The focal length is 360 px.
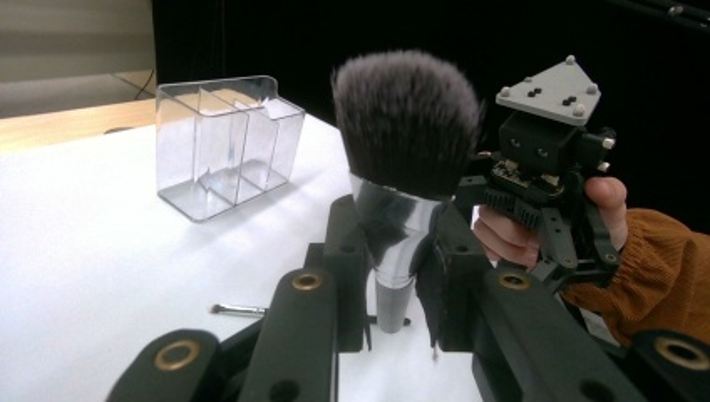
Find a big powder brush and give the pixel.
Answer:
(406, 126)

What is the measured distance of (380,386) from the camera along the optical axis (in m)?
0.238

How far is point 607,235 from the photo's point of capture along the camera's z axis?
0.206 m

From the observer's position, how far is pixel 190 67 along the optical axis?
1.224 metres

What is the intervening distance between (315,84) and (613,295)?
1.023 metres

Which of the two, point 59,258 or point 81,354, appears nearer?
point 81,354

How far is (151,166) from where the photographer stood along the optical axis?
0.356 meters

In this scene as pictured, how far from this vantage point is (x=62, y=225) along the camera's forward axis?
0.267 metres

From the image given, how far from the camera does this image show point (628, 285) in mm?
283

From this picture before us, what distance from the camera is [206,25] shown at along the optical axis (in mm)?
1157

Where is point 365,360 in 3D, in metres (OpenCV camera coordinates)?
(0.008, 0.111, 0.250)

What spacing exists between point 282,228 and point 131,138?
7.92 inches

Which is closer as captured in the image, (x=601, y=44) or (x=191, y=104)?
(x=191, y=104)

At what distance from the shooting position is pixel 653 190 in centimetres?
91.8

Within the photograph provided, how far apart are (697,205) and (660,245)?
2.819 feet

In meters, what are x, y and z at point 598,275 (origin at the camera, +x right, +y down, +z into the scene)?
(0.132, 0.040, 0.194)

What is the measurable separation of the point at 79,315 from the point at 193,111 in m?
0.150

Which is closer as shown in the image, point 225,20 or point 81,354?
point 81,354
